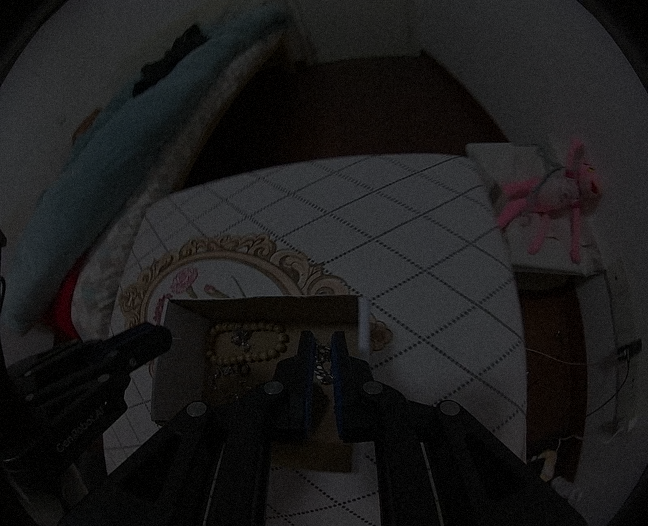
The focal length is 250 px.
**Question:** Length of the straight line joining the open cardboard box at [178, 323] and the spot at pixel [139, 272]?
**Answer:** Approx. 20.7 cm.

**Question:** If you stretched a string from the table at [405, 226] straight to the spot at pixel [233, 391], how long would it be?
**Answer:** Approx. 25.1 cm.

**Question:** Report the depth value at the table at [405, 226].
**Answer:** Approx. 25.7 cm.

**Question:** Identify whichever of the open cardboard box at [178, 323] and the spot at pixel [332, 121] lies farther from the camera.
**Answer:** The spot at pixel [332, 121].

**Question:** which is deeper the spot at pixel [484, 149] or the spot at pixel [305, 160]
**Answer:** The spot at pixel [305, 160].

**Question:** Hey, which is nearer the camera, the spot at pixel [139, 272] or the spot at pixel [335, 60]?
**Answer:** The spot at pixel [139, 272].

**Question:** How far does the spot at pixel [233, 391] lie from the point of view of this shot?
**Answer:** Approx. 22.4 cm.

